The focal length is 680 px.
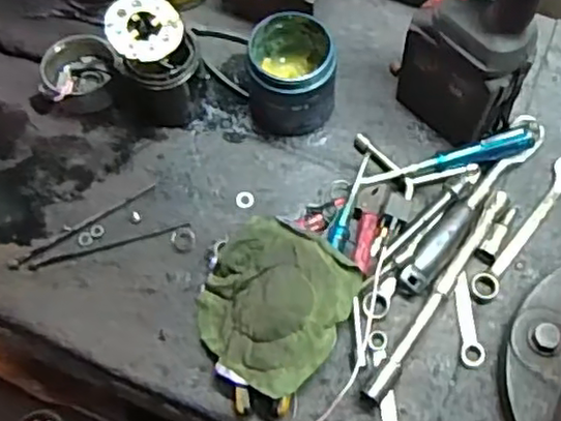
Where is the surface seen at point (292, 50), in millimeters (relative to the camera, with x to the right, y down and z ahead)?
(14, -182, 764)

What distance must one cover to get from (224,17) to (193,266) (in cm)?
31.4

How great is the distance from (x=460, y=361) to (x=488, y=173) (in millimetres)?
200

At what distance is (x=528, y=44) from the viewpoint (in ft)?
1.994

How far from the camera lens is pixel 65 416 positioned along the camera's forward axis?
1443 millimetres

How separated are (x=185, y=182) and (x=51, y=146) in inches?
6.34

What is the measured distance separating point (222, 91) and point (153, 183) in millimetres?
131

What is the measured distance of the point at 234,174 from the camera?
742 millimetres

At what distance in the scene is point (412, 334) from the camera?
63.4cm

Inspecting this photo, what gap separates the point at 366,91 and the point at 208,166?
7.95 inches

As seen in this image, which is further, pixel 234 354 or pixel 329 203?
pixel 329 203

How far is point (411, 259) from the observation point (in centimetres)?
65.9

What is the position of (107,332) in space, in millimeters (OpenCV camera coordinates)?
(-170, 120, 683)

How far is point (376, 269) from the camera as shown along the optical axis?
0.656 metres

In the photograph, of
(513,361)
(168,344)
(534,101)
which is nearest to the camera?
(513,361)

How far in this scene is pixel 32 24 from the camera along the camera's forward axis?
33.00 inches

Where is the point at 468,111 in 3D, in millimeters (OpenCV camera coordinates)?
(192, -101, 677)

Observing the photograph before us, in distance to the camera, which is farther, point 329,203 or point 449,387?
point 329,203

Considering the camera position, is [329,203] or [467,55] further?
[329,203]

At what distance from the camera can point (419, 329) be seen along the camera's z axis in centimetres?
63.5

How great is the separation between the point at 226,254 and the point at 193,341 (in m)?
0.090

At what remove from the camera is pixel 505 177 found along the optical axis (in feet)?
2.366

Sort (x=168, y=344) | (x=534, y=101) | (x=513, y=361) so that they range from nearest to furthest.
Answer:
(x=513, y=361) → (x=168, y=344) → (x=534, y=101)
